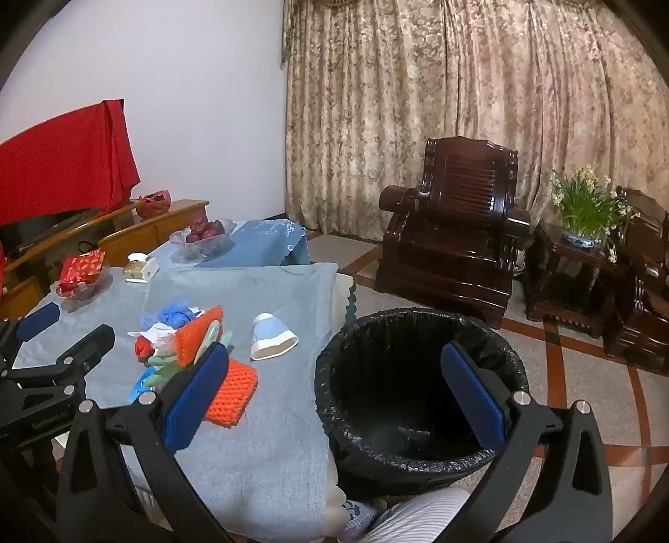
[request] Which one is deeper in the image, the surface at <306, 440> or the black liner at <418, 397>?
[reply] black liner at <418, 397>
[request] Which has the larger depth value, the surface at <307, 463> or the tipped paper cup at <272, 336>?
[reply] tipped paper cup at <272, 336>
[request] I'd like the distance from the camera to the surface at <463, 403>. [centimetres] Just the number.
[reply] 8.2
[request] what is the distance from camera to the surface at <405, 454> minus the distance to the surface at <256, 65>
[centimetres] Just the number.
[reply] -137.6
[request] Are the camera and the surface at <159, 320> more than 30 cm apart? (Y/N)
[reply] Y.
